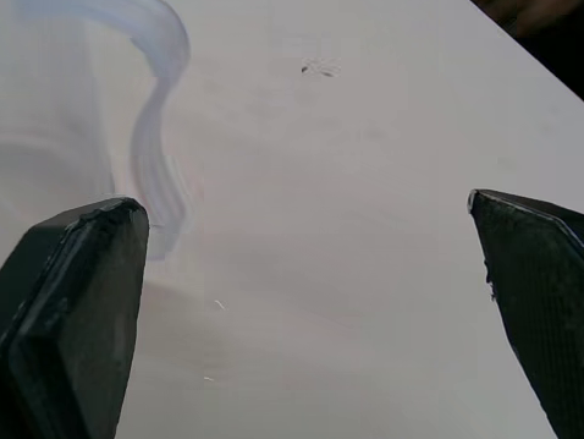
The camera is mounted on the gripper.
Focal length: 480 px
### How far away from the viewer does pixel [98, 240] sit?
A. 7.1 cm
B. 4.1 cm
A. 7.1 cm

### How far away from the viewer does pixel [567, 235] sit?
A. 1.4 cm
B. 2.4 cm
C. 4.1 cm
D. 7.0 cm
D. 7.0 cm

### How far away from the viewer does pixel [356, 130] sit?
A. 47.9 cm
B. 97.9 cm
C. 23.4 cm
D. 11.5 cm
C. 23.4 cm

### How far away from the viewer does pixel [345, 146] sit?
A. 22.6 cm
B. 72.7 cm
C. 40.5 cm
A. 22.6 cm

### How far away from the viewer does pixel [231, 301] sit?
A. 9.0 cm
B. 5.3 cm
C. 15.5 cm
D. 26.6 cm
C. 15.5 cm

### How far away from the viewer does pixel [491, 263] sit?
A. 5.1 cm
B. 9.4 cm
B. 9.4 cm

